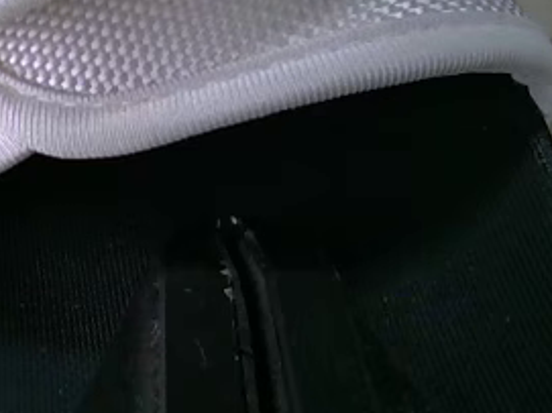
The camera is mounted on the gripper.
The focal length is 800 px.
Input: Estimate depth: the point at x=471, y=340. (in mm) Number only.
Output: 101
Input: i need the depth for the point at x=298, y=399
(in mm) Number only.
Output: 63
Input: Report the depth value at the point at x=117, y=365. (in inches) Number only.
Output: 3
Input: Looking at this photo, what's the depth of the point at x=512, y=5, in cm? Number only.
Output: 10
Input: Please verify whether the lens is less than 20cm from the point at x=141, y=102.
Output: yep
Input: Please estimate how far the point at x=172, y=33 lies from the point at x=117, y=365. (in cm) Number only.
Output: 4
